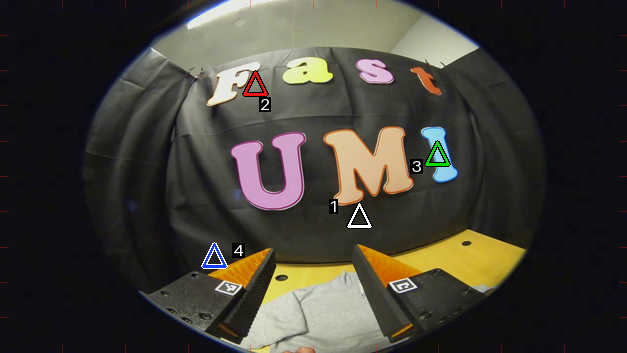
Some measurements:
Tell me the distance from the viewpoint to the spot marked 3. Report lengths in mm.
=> As far as I can tell, the spot marked 3 is 528 millimeters from the camera.
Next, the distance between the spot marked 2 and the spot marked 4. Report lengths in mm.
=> The spot marked 2 and the spot marked 4 are 955 millimeters apart.
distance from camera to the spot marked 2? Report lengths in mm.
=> From the viewpoint of this photo, the spot marked 2 is 605 millimeters away.
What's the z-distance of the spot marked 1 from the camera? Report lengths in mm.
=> In camera coordinates, the spot marked 1 has a depth of 573 millimeters.
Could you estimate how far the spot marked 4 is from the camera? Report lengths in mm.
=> The camera sees the spot marked 4 at a depth of 533 millimeters.
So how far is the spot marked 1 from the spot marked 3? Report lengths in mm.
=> Straight-line distance, the spot marked 1 to the spot marked 3: 475 millimeters.
